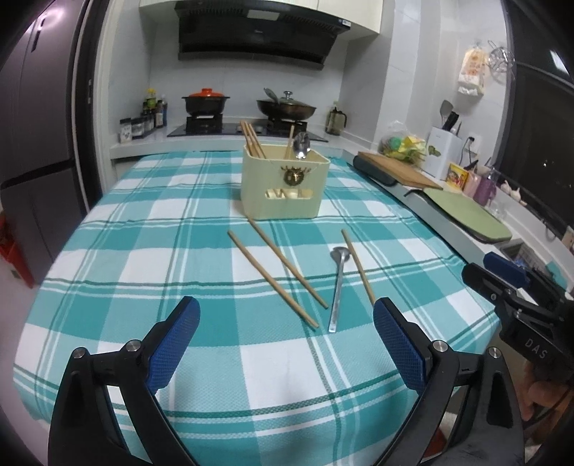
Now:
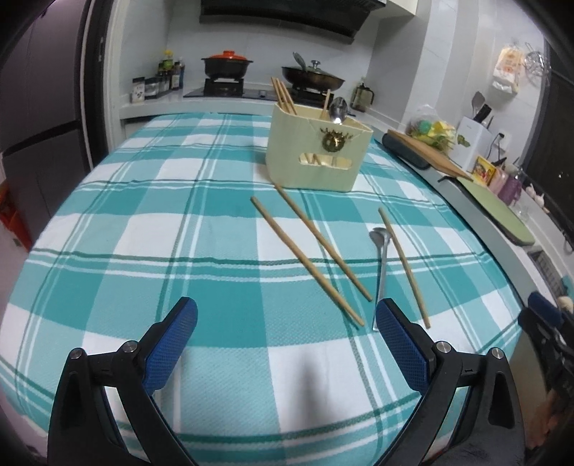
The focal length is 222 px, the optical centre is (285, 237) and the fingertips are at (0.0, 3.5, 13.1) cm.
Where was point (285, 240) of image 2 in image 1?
[254, 265]
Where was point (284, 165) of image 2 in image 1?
[254, 200]
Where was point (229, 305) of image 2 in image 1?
[210, 316]
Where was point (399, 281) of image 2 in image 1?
[356, 291]
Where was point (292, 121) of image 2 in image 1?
[256, 163]
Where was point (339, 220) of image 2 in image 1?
[303, 244]
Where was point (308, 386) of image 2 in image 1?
[273, 374]
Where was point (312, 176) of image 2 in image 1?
[279, 208]
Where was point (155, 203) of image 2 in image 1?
[149, 239]
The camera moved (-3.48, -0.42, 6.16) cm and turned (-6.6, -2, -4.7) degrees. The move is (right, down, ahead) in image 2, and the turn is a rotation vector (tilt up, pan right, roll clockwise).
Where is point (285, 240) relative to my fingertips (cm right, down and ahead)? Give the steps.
In image 1: (254, 265)
Lens distortion: small
Without the rotation = (254, 265) rotated by (6.6, 2, 4.7) degrees = (261, 237)
Disparity in x = 261 - 285 = -24 px
Pixels from centre = 261 - 285 = -24 px
Depth = (focal length * move right - pixels from centre * move ahead) / disparity = (222 * (-3.48) - (-24) * 6.16) / (-24) = (-772.56 - (-147.84)) / (-24) = -624.72 / (-24) = 26.0 cm
Right of the camera = (x - centre x) * depth / focal length = (285 - 285) * 26.0 / 222 = 0.0 cm
Down from the camera = (y - centre y) * depth / focal length = (240 - 237) * 26.0 / 222 = 0.4 cm
From the fingertips = (right, down, depth) - fingertips = (0.0, 0.4, 26.0) - (0.0, 3.5, 13.1) = (0.0, -3.1, 12.9) cm
Is that point where the fingertips would close? no
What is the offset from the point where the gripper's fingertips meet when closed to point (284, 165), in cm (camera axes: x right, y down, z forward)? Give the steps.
In image 1: (254, 200)
Lens distortion: small
Without the rotation = (254, 200) rotated by (6.6, 2, 4.7) degrees = (265, 171)
Disparity in x = 265 - 284 = -19 px
Pixels from centre = 265 - 285 = -20 px
Depth = (focal length * move right - pixels from centre * move ahead) / disparity = (222 * (-3.48) - (-20) * 6.16) / (-19) = (-772.56 - (-123.2)) / (-19) = -649.36 / (-19) = 34.2 cm
Right of the camera ~ -0.1 cm
Down from the camera ~ -11.6 cm
From the fingertips = (right, down, depth) - fingertips = (-0.1, -11.6, 34.2) - (0.0, 3.5, 13.1) = (-0.1, -15.1, 21.1) cm
Is that point where the fingertips would close? no
